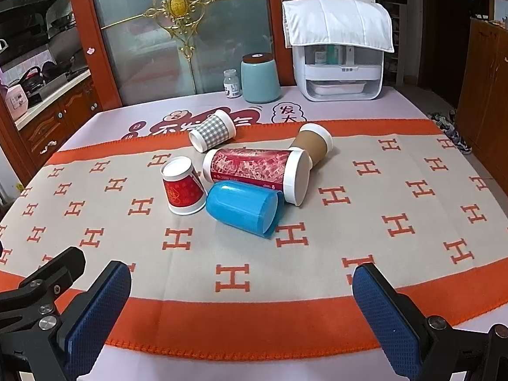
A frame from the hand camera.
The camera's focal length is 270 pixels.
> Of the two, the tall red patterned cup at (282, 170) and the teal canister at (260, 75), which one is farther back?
teal canister
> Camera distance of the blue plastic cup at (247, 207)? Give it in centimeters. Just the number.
37.0
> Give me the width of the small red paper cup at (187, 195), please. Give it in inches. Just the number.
2.3
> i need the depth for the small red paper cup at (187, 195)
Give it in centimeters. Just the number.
43.2
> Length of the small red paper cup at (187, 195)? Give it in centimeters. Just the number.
9.9
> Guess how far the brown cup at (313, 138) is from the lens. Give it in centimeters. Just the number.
47.5
